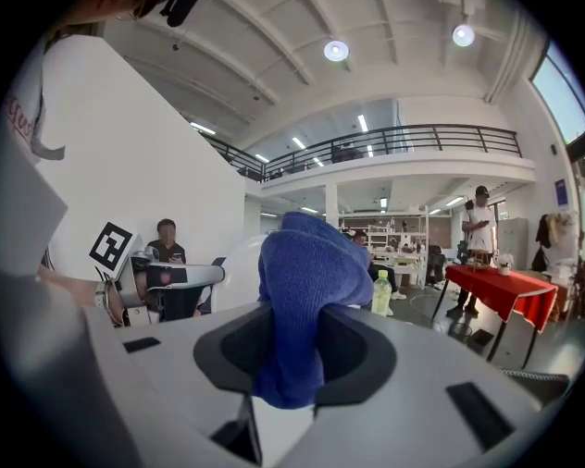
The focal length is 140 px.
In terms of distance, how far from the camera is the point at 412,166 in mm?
2161

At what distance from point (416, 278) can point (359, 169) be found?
2831mm

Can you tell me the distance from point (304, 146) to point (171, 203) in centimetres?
646.8

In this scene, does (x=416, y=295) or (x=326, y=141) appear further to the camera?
(x=326, y=141)

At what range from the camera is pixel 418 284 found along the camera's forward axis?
2.36 meters

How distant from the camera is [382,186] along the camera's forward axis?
3.39 m

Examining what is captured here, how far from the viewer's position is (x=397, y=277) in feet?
7.95

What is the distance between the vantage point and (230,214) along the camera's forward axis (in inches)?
81.87

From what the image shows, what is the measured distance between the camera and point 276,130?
433.2 centimetres

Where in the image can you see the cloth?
(307, 301)

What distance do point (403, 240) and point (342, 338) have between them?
7.15m

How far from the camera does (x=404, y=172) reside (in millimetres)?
2275

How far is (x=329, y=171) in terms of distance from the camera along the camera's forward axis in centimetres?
313.3

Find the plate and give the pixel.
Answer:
(239, 273)

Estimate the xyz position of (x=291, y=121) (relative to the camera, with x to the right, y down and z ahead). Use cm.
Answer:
(-6.5, -375.9, 392.5)

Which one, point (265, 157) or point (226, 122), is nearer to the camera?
point (226, 122)

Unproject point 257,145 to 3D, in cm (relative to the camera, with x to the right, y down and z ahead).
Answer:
(-148.5, -374.3, 526.4)

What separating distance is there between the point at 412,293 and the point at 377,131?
3.67 m

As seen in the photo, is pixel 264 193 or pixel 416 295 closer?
pixel 416 295
